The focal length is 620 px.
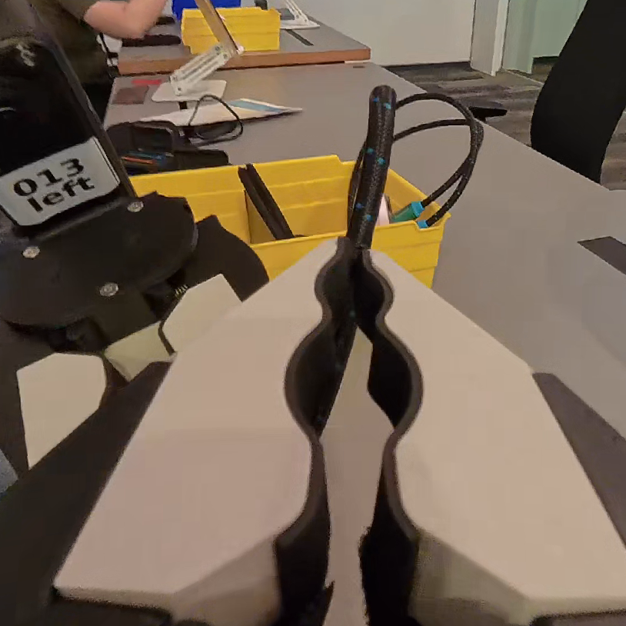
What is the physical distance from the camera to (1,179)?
0.208m

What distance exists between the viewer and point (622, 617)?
0.061m

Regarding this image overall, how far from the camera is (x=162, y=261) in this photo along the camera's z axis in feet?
0.711

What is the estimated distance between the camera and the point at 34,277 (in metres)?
0.223

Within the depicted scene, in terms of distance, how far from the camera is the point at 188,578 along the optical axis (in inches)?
2.61

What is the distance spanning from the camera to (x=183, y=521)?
0.237 feet

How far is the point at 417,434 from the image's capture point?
8.2 centimetres

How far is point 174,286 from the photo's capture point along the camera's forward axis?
221 millimetres
